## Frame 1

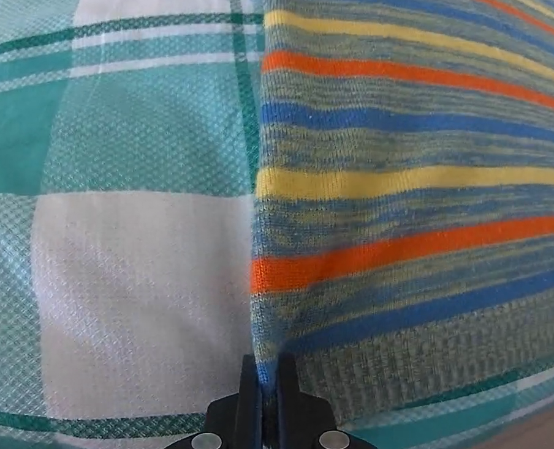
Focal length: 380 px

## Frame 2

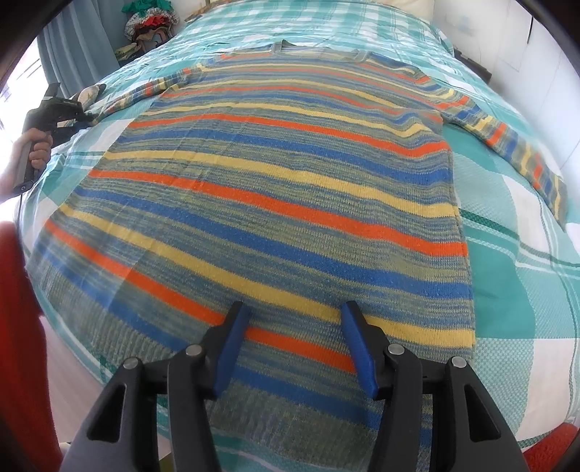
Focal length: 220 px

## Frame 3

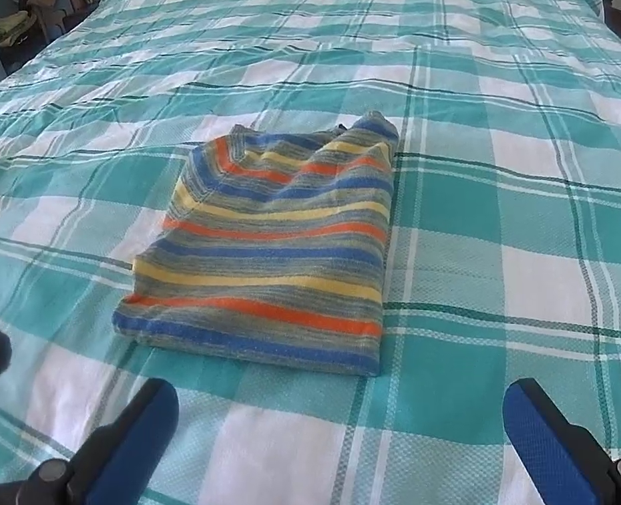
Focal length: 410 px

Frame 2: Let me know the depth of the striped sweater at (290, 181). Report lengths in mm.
137 mm
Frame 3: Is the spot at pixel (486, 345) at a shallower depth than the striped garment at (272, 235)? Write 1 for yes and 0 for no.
1
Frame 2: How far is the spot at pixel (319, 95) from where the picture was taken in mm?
191 mm
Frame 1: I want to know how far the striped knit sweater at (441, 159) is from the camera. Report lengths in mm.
142 mm
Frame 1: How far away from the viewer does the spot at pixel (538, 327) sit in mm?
128 mm
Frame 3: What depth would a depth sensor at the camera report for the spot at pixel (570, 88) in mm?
490 mm
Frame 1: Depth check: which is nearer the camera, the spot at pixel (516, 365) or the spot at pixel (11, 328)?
the spot at pixel (11, 328)
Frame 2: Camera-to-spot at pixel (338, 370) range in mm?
88 mm
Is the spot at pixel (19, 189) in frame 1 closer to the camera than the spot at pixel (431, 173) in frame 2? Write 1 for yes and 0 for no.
1
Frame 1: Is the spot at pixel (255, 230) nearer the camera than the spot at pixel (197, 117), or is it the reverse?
the spot at pixel (255, 230)
